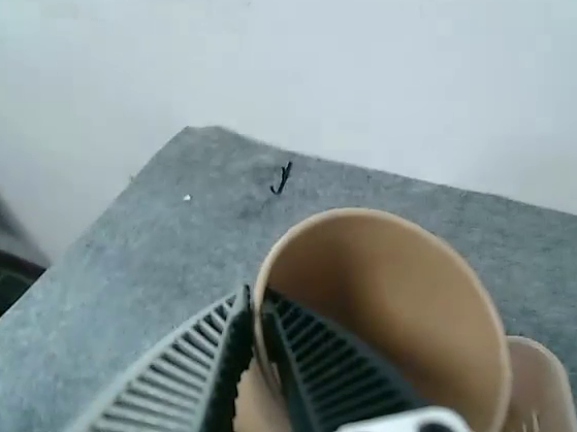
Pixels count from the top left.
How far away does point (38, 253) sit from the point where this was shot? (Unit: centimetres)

108.7

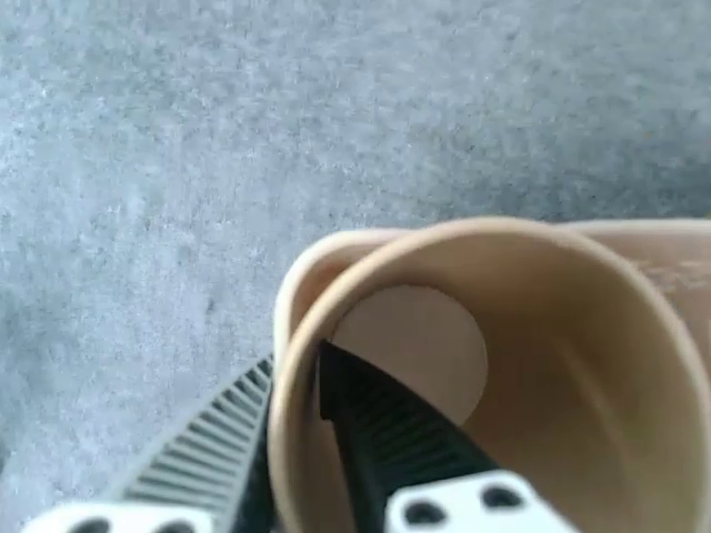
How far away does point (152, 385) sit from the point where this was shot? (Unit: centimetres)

27.6

